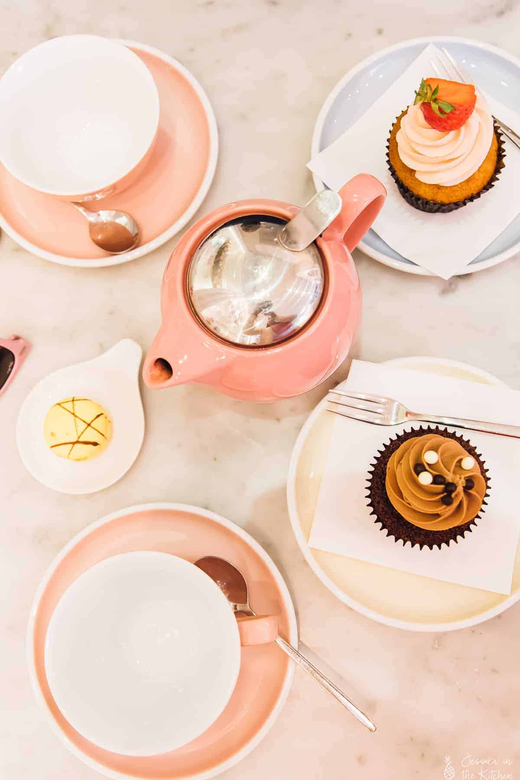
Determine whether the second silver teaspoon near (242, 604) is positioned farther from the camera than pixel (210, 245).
yep
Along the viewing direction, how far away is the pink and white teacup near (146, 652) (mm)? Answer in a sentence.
I'd estimate 460 mm.
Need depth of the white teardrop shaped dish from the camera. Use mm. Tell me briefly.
Approximately 496 mm.
